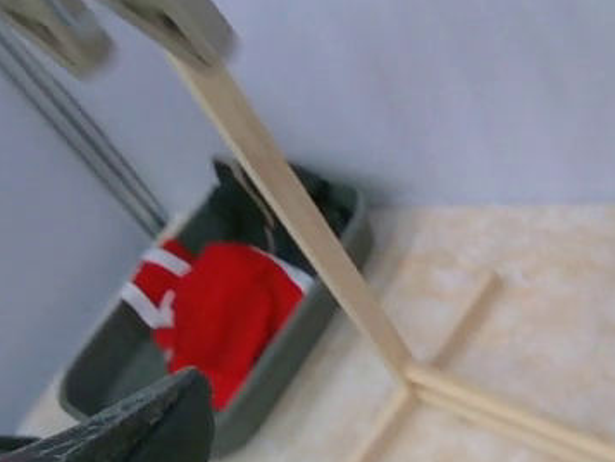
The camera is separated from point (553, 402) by 23.2 inches.
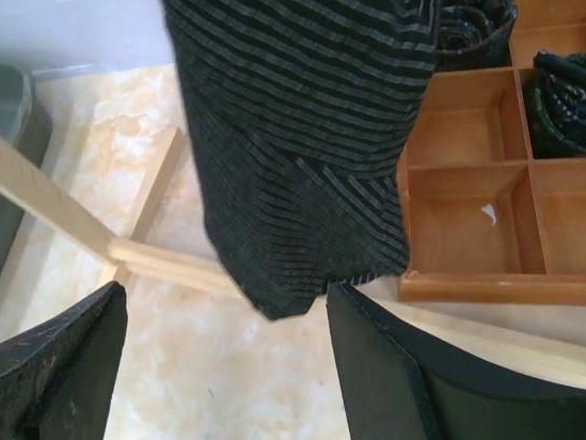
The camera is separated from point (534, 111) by 13.6 inches.
